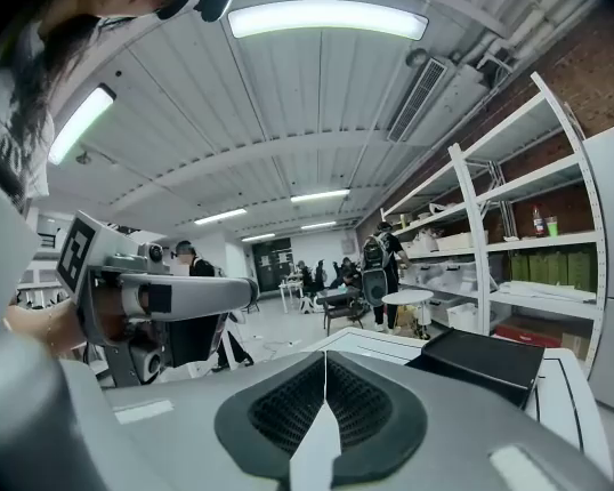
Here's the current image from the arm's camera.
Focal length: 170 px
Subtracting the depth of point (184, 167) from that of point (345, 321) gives 0.63 meters.
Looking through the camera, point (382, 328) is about 2.23 meters away.
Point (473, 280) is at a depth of 1.17 meters.
